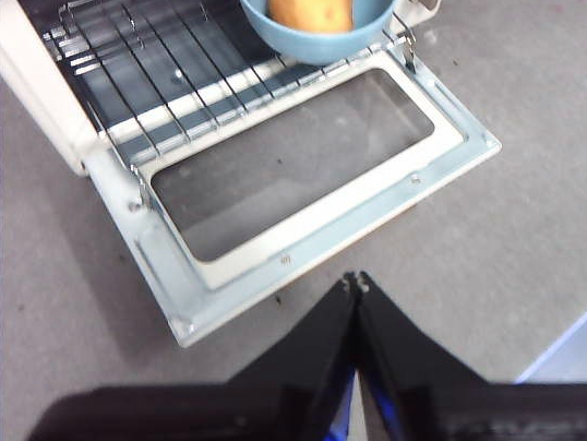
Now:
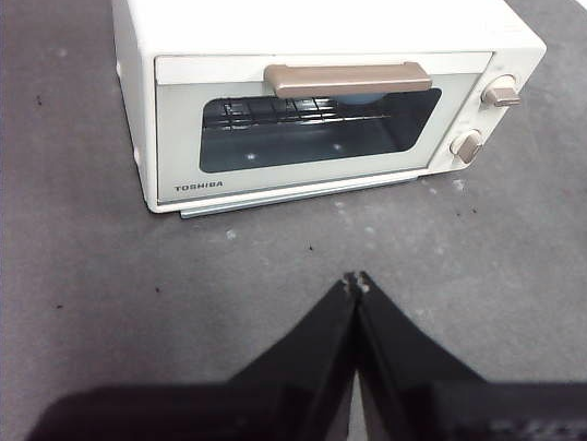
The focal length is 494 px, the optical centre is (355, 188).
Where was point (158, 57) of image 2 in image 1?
out of view
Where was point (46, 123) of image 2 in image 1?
out of view
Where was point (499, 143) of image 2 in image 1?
out of view
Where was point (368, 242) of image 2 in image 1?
[342, 136]
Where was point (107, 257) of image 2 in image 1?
[54, 237]
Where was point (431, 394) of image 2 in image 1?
on the gripper
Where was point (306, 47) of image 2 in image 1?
out of view
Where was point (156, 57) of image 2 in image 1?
out of view
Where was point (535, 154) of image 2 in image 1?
out of view
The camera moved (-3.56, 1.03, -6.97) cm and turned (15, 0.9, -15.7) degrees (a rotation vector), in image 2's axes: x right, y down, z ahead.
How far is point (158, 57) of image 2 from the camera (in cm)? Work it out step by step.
Same point in image 1: out of view, so can't triangulate
Depth by eye ≈ 31.8 cm
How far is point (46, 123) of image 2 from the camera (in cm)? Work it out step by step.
Same point in image 1: out of view, so can't triangulate
Depth by eye ≈ 50.4 cm
